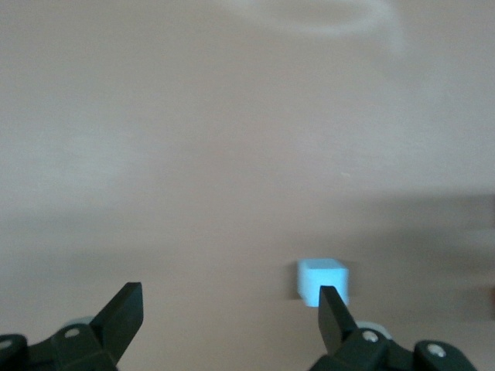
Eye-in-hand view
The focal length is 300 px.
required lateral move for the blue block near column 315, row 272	right
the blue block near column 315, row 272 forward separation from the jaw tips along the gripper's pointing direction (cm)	29
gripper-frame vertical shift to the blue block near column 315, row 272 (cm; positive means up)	-9
